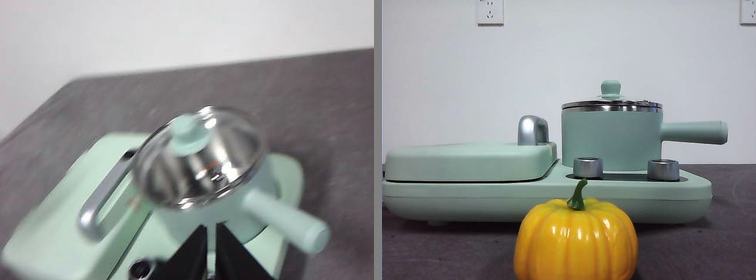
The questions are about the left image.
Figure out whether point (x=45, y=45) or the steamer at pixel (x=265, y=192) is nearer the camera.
The steamer at pixel (x=265, y=192), it seems.
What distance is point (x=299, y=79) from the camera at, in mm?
About 686 millimeters.
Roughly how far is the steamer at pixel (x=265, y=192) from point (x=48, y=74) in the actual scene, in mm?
Around 1004 millimeters, point to point.
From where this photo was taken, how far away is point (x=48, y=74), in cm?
I'd say 117.1 centimeters.
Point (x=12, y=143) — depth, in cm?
Roughly 90.6 centimeters.
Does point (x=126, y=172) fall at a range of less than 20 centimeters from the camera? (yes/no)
No.
